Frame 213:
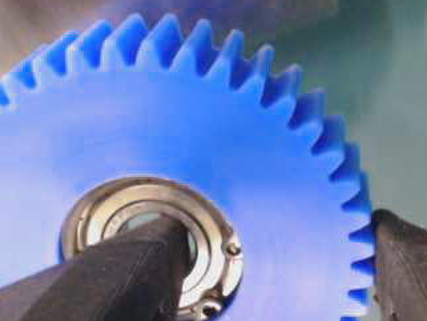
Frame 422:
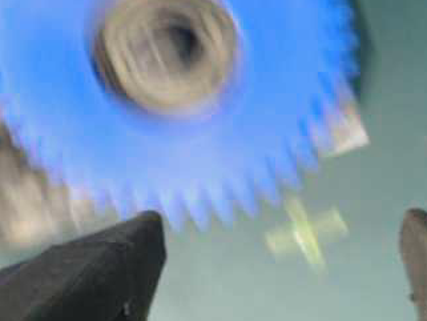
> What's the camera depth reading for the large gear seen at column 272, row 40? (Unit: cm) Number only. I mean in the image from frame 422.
20.5
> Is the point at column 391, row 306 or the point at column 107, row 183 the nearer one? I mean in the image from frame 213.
point at column 391, row 306
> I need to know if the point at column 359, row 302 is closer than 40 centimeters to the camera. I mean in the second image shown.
Yes.
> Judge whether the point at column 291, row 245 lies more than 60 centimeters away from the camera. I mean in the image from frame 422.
No.
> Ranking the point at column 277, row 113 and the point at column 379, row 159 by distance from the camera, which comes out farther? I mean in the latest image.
point at column 379, row 159
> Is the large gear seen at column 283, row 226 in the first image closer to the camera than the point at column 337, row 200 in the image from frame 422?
Yes.
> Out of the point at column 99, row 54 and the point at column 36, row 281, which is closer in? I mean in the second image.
point at column 36, row 281
